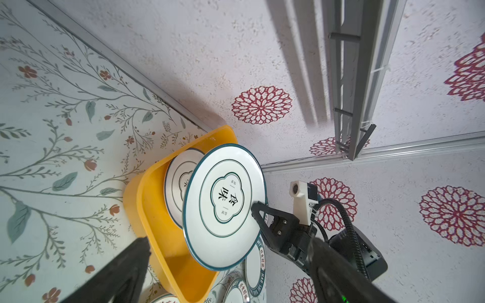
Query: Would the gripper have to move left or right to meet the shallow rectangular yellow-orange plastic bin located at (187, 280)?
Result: left
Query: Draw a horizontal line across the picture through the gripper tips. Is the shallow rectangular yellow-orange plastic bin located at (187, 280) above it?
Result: no
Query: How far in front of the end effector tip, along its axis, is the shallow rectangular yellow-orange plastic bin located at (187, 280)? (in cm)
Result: 12.9 cm
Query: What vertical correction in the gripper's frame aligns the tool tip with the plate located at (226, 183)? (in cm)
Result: down 8.8 cm
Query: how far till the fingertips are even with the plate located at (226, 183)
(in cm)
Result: 17.1 cm
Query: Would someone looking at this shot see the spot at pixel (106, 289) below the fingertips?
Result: yes
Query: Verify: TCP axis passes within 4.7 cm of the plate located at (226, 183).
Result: no
